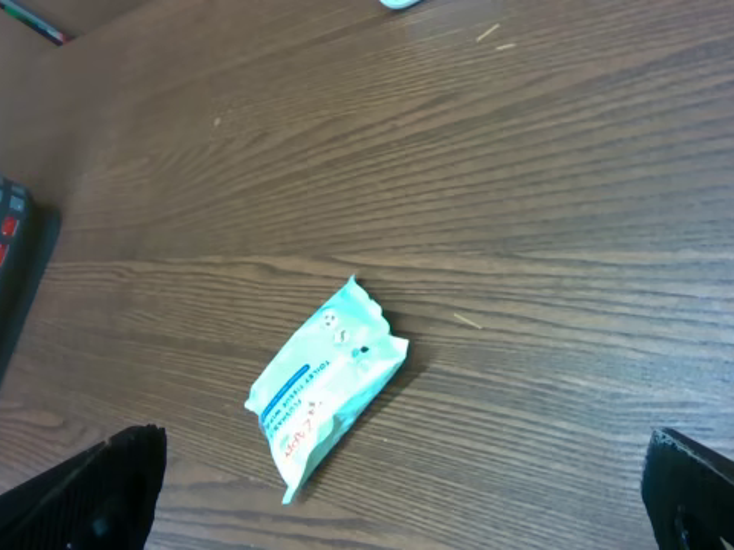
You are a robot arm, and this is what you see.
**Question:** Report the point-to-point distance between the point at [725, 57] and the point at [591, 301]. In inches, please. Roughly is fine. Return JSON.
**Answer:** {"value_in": 6}

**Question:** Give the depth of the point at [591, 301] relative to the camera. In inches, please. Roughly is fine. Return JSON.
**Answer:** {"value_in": 10}

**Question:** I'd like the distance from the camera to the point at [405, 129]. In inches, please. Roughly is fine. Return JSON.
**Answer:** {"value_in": 14}

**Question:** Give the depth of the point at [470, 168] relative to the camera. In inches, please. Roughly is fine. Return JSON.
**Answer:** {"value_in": 13}

